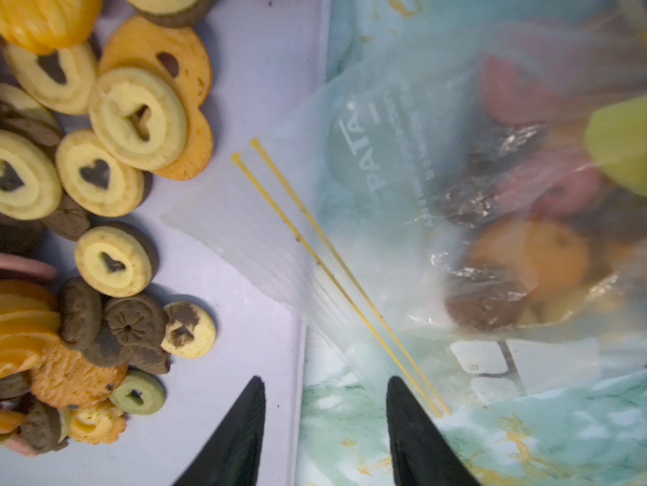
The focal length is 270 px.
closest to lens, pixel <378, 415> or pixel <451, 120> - Pixel <378, 415>
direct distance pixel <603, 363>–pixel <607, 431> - 6.1cm
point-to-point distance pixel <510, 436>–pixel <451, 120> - 18.5cm
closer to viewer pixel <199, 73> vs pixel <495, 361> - Pixel <199, 73>
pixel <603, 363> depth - 14.9cm
